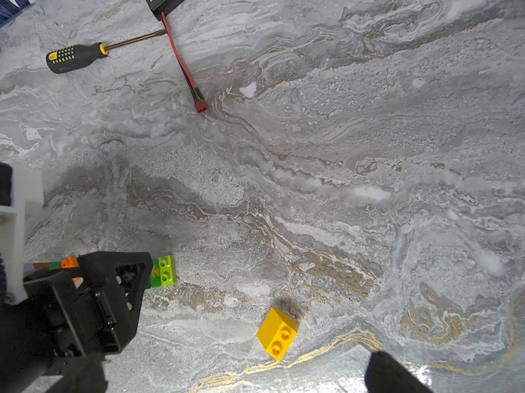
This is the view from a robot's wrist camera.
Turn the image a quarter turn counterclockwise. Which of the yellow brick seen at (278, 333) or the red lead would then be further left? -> the red lead
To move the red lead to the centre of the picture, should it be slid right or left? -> right
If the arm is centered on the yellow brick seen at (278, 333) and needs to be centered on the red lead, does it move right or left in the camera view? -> left
